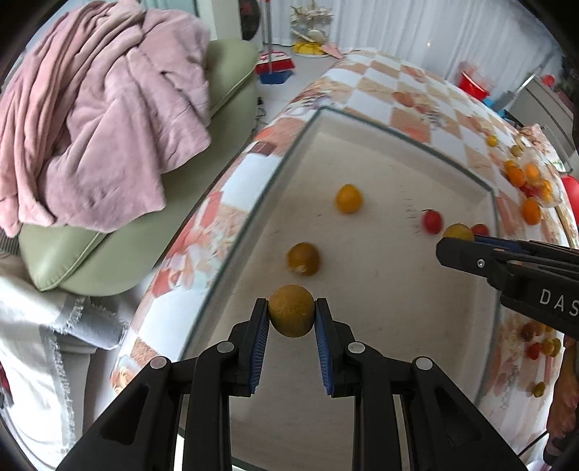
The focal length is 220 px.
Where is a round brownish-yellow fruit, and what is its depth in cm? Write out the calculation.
Location: (292, 301)
Edge pixels: (291, 284), (291, 337)
Span in pixels = 337 − 284 = 53 px
Real span ≈ 2.7 cm
Depth = focal length × real span / span in pixels = 220 × 2.7 / 53 = 11.2 cm
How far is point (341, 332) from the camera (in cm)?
8.6
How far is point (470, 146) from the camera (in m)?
0.243
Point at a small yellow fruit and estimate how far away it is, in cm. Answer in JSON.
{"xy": [459, 231], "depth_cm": 11.9}
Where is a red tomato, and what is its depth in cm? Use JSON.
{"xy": [431, 218], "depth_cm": 16.5}
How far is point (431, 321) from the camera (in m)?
0.147
